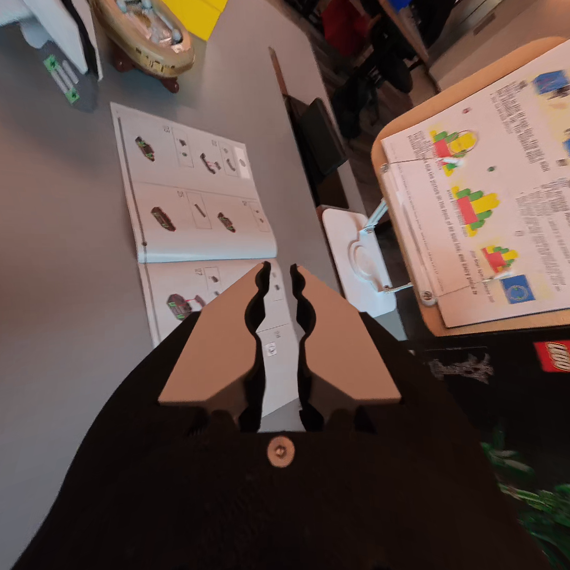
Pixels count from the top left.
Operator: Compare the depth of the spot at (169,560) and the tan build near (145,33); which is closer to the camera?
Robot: the spot at (169,560)
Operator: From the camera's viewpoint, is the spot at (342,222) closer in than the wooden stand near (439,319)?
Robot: no
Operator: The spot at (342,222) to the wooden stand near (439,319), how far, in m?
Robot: approximately 0.258 metres
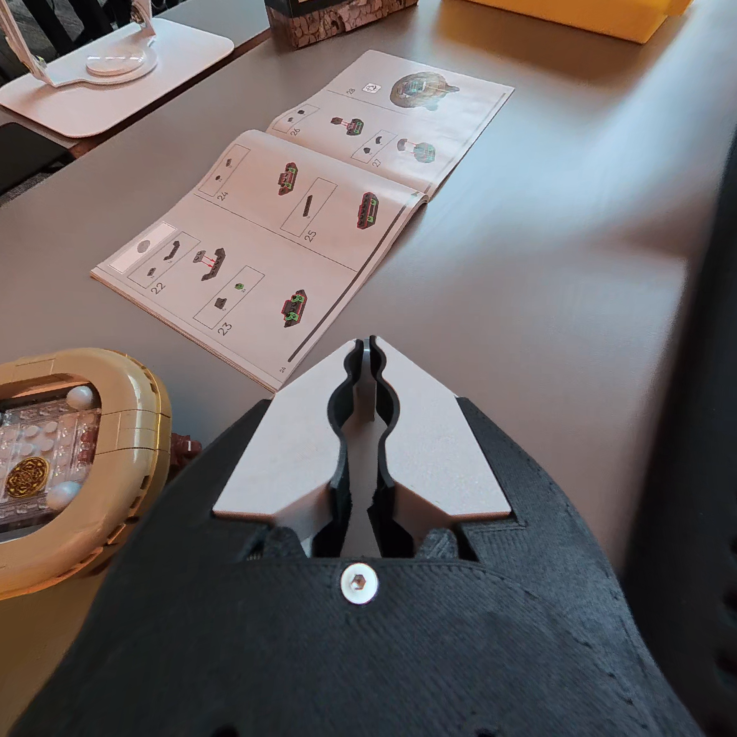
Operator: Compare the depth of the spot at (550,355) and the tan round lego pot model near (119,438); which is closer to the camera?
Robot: the tan round lego pot model near (119,438)
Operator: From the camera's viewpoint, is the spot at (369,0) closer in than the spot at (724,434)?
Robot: no
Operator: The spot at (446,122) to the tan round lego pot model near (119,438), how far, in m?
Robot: approximately 0.360 metres
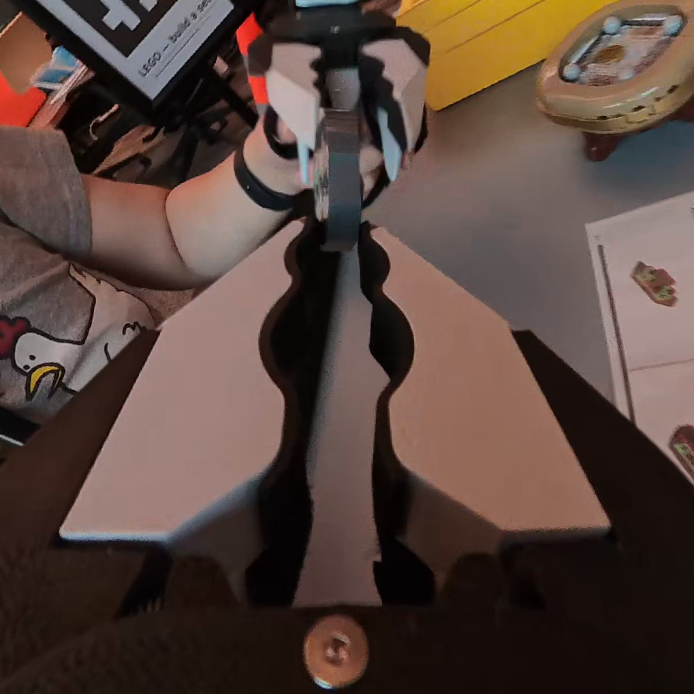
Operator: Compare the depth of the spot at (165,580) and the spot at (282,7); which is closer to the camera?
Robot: the spot at (165,580)
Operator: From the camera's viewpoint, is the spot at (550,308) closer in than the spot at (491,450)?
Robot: no
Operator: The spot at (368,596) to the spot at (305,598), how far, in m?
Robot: approximately 0.041 metres
